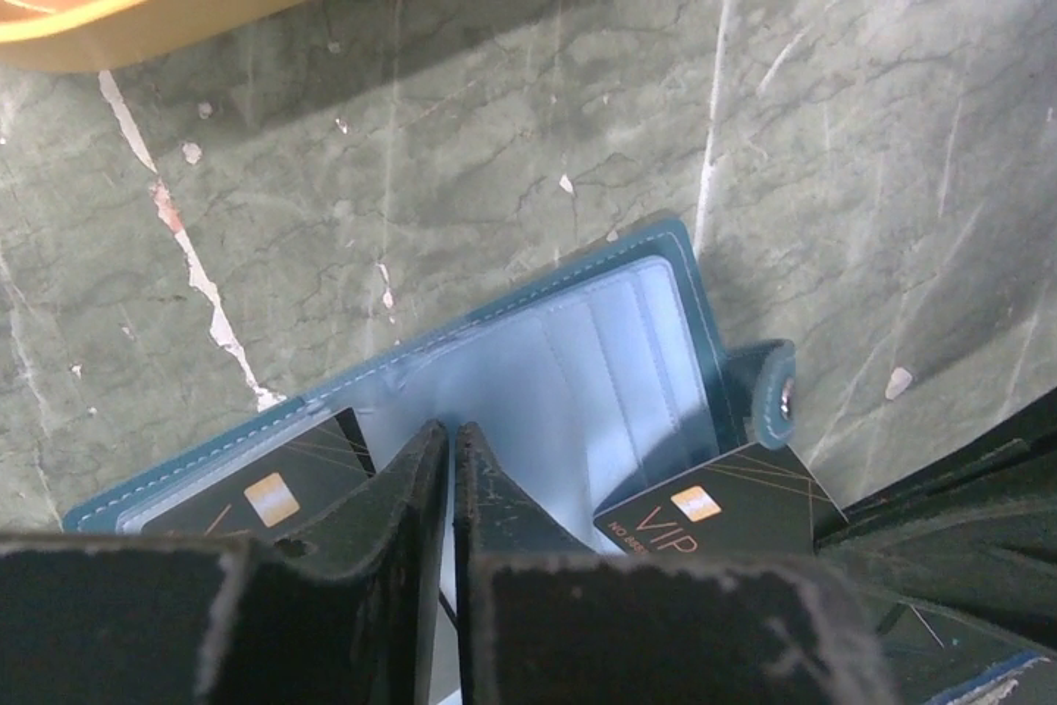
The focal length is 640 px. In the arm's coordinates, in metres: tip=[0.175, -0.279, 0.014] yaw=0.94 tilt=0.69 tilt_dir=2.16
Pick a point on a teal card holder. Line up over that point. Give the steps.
Teal card holder: pixel (546, 367)
Spot straight below the gripper: (442, 418)
Gap right in the picture ≈ 0.024 m
Gap up in the picture ≈ 0.013 m
Picture right, in the arm's axes = (cos(yaw), sin(yaw)) = (cos(0.94), sin(0.94)) = (0.590, 0.808)
Picture up, in the arm's axes = (-sin(yaw), cos(yaw)) = (-0.808, 0.590)
Move = gap right × picture right + gap up × picture up = 0.024 × (0.590, 0.808) + 0.013 × (-0.808, 0.590) = (0.004, 0.027) m
Goal = tip + move = (0.175, -0.279) + (0.004, 0.027) = (0.179, -0.252) m
Distance to move = √(0.004² + 0.027²) = 0.027 m
Lined up already (within 0.02 m)? 0.027 ≥ 0.02, so no
